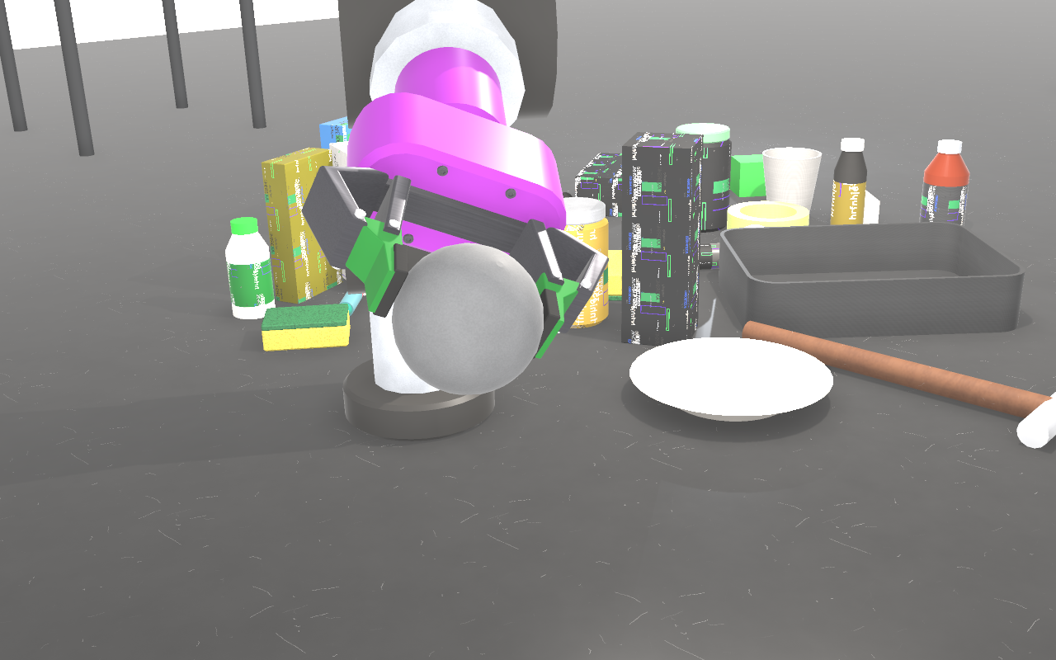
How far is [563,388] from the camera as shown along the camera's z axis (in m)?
1.12

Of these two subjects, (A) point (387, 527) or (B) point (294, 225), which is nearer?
(A) point (387, 527)

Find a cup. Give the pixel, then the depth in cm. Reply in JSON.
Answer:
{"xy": [791, 175], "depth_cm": 163.3}

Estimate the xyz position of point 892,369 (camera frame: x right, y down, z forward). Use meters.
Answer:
(0.351, 0.038, 1.097)

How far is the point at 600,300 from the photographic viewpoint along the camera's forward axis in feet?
4.16

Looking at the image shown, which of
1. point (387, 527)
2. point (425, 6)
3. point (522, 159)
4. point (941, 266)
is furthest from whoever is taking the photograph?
point (941, 266)

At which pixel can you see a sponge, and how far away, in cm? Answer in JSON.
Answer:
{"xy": [305, 327], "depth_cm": 122.7}

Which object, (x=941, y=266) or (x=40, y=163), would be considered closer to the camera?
(x=941, y=266)

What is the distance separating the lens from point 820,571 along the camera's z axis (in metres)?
0.81

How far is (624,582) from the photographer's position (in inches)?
31.58

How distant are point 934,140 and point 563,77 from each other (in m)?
1.15

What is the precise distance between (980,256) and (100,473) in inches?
38.97

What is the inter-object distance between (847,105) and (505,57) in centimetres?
210.8

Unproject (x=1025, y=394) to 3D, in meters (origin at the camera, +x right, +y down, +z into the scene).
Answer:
(0.446, 0.058, 1.020)

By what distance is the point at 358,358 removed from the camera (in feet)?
3.96

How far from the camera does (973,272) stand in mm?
1360

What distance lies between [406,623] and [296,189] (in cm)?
70.8

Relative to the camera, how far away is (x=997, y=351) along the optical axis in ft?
3.87

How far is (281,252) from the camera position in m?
1.36
